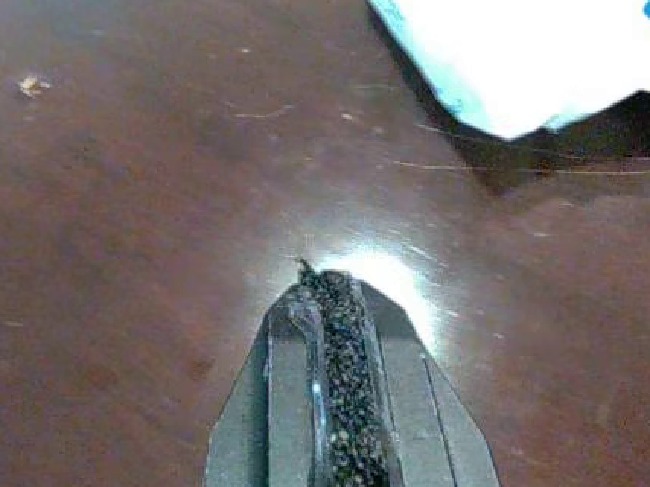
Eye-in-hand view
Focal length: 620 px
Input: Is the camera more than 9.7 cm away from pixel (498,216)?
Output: Yes
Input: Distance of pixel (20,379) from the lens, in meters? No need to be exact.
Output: It's roughly 0.18 m from the lens.
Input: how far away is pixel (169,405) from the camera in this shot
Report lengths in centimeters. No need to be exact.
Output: It's 18 cm away.
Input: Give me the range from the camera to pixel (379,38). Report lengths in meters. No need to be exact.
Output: The depth is 0.30 m.
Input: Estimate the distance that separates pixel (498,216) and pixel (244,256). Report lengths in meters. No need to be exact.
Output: I'd say 0.09 m.
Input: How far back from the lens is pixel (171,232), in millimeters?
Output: 223 mm.
